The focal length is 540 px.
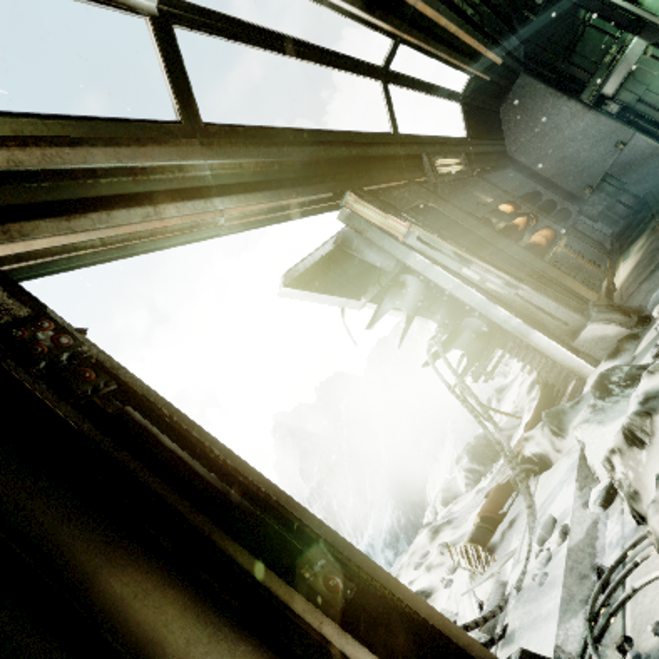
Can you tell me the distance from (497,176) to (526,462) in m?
7.60

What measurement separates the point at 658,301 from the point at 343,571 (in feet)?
12.8

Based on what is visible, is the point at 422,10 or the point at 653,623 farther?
the point at 422,10

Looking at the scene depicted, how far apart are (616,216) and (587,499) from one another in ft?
35.1

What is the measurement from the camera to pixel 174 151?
316 centimetres

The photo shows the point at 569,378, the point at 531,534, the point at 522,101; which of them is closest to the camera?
the point at 531,534

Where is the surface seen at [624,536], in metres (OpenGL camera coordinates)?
(1.30, -0.91, -2.30)

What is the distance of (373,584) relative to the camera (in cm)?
147

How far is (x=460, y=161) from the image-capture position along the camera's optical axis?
28.2ft

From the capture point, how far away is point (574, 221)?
33.1ft

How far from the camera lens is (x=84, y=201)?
258 centimetres

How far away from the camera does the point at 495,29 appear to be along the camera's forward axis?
924 centimetres

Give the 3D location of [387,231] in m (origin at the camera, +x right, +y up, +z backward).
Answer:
(0.51, 0.83, -4.68)

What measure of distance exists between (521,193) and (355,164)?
705cm

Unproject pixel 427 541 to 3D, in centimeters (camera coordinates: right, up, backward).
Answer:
(124, -267, -658)

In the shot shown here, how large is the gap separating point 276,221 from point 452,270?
1778 millimetres

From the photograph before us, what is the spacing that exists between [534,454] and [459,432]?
12373 mm

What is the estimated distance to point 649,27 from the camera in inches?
421

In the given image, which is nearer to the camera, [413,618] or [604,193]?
[413,618]

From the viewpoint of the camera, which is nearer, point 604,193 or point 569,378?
point 569,378

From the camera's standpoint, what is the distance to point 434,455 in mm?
16864

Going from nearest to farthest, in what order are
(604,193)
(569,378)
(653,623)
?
(653,623) < (569,378) < (604,193)

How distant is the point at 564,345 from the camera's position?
461cm
